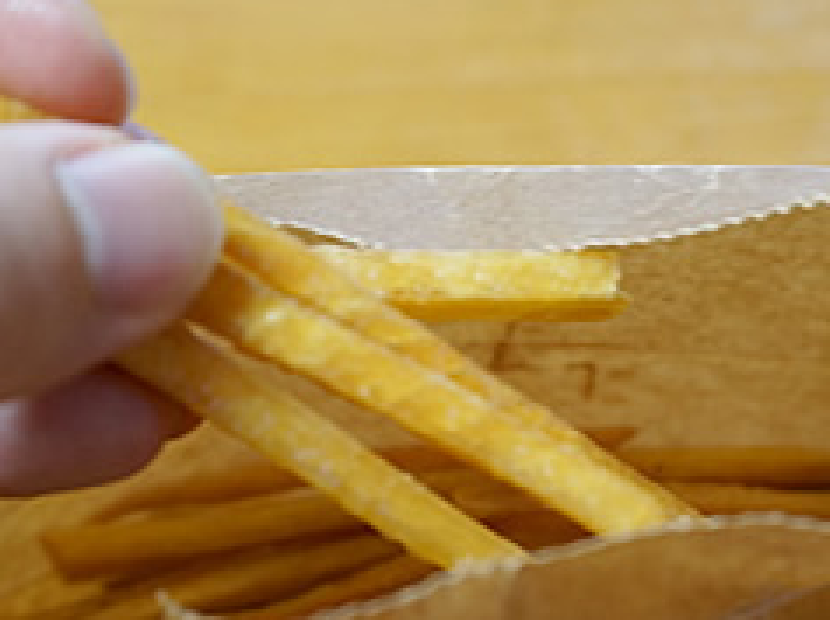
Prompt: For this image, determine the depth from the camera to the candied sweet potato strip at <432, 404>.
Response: approx. 0.185 m

